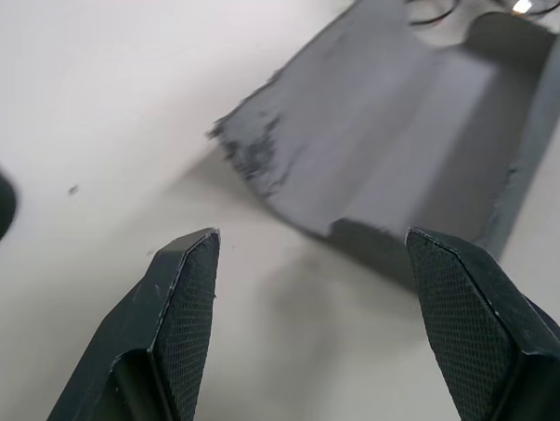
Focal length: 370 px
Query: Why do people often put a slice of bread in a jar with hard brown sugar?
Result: The sugar takes up moisture from the bread and becomes soft again.
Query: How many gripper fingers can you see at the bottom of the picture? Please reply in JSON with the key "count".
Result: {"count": 2}
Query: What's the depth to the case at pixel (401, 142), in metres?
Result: 0.17
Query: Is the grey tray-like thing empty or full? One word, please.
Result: Empty
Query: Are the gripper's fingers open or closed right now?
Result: They are open.
